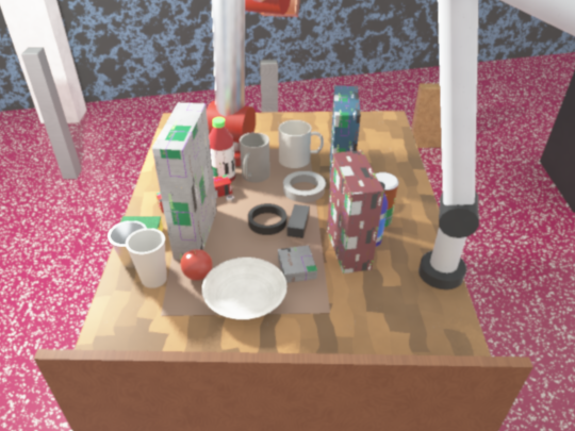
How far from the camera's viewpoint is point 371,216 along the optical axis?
106.0 cm

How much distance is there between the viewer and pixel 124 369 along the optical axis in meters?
0.854

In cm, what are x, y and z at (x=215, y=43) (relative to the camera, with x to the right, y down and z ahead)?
(-18.3, -43.6, 133.3)

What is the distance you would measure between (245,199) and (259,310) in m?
0.391

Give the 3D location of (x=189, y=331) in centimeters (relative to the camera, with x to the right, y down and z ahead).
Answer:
(-19.7, 23.2, 101.7)

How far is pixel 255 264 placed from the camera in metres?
1.133

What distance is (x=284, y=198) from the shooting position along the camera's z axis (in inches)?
53.78

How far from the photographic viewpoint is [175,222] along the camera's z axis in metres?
1.111

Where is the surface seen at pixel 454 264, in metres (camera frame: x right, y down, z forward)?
(0.345, 0.102, 1.093)

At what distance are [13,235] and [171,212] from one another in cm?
179.4

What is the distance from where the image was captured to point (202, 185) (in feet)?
3.817

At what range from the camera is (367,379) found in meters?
0.865

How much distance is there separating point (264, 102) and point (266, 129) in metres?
0.922

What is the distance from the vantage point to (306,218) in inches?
49.23

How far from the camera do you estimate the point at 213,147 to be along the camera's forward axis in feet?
4.430

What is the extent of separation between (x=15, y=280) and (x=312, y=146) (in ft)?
5.078
